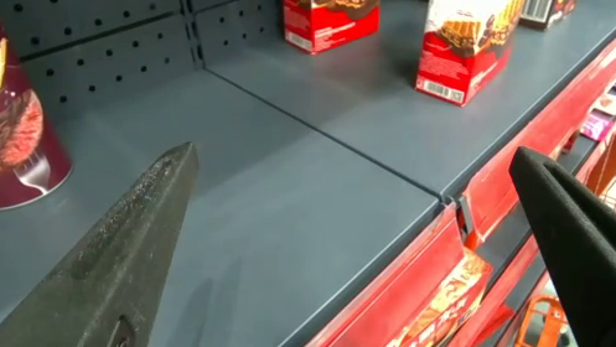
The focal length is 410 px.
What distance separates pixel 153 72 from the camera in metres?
0.366

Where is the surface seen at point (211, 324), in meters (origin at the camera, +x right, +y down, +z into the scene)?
(-0.048, 0.075, 0.203)

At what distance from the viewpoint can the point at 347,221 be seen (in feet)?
0.818

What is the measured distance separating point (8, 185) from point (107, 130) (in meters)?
0.080

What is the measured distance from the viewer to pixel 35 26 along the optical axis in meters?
0.303

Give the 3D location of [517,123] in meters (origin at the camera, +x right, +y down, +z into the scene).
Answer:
(0.176, -0.042, 0.335)

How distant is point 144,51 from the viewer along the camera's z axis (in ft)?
1.163

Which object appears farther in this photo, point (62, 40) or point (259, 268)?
point (62, 40)

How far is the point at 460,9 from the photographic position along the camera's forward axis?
0.320 metres

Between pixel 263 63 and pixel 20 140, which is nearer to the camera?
pixel 20 140

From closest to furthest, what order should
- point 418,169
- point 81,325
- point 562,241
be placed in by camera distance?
point 81,325, point 562,241, point 418,169

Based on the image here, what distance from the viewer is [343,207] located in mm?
258

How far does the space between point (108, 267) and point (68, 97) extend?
30.9 centimetres

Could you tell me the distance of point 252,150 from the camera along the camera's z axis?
0.978ft

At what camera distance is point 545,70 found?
0.392 metres

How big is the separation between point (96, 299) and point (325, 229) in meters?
0.179

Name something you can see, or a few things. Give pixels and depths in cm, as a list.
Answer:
- shelf (298, 188): 27.0 cm

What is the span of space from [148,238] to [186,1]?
339 mm
